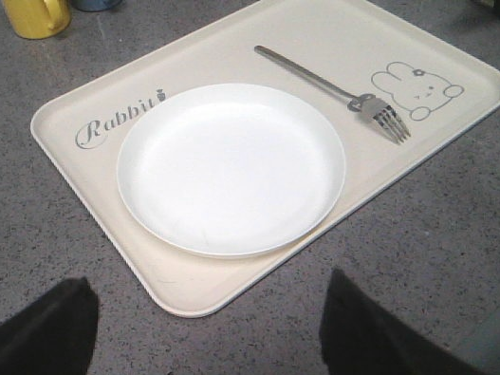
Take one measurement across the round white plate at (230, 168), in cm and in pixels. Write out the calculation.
Physical size ≈ 18.1 cm
Edge pixels: (118, 170), (344, 170)
Apparent size = 344 − 118 = 226 px
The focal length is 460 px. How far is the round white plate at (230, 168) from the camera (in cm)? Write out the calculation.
Distance = focal length × physical size ÷ apparent size = 460 × 18.1 ÷ 226 = 36.8 cm
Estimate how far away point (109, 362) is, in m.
0.305
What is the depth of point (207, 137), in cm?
41.5
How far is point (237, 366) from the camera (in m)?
0.298
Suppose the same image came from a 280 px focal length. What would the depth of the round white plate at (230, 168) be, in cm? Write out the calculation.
Distance = focal length × physical size ÷ apparent size = 280 × 18.1 ÷ 226 = 22.4 cm
